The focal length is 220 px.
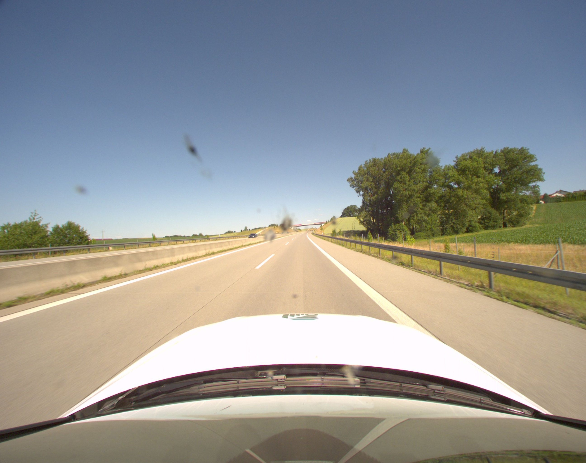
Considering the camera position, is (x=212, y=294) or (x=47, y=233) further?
(x=47, y=233)

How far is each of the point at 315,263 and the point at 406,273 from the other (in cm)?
415

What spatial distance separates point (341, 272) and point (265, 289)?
11.8ft

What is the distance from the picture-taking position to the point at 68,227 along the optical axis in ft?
125

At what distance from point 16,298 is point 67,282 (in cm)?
120

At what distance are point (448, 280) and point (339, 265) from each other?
4.24 meters

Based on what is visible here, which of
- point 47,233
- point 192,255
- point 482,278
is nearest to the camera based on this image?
point 482,278

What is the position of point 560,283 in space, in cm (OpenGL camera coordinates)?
(490, -97, -408)

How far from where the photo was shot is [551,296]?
475cm

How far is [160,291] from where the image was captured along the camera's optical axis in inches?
229

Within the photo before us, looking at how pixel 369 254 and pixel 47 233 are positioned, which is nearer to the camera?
pixel 369 254

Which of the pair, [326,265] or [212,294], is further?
[326,265]

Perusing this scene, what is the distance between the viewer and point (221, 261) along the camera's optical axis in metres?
12.0

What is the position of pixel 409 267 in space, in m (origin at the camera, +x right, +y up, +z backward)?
(4.63, -1.52, -9.05)

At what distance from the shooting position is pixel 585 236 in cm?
2725

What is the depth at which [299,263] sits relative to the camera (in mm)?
10826

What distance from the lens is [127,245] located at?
24.4 meters

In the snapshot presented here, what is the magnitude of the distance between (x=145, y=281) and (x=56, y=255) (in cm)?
1787

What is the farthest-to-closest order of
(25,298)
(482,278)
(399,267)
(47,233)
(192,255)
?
(47,233) > (192,255) > (399,267) > (482,278) > (25,298)

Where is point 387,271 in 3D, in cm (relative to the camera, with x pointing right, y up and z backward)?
(340, -153, -825)

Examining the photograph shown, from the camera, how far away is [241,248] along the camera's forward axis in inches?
848

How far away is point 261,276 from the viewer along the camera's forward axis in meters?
7.67

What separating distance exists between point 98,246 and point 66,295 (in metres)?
20.1
